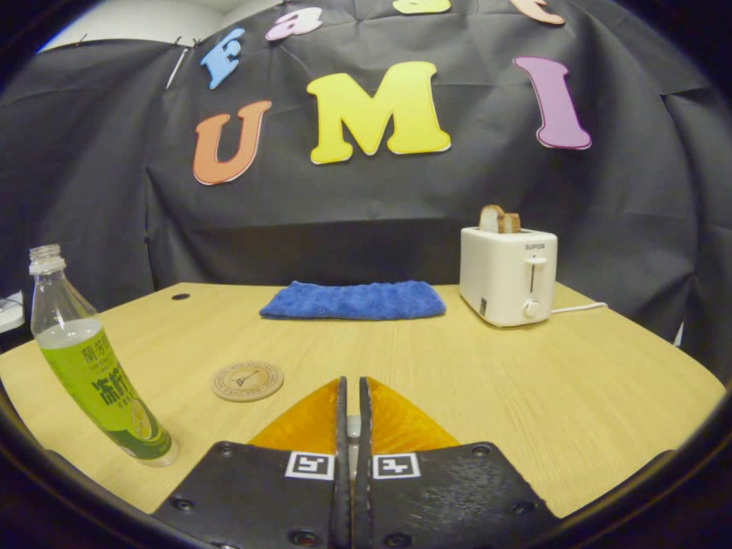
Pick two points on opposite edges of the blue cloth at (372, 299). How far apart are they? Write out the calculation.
Actual span ≈ 35.6 cm
Edge pixels: (270, 301), (441, 299)
Span in the image = √((441 − 270)² + (301 − 299)²) = 171 px
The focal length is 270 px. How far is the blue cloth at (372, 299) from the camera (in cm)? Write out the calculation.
Depth = focal length × actual span / span in the image = 270 × 35.6 / 171 = 56.2 cm
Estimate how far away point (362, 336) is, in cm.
41.6
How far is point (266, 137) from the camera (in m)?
0.707
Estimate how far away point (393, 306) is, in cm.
50.7
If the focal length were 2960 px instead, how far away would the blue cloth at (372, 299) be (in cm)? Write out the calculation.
Depth = focal length × actual span / span in the image = 2960 × 35.6 / 171 = 616.2 cm
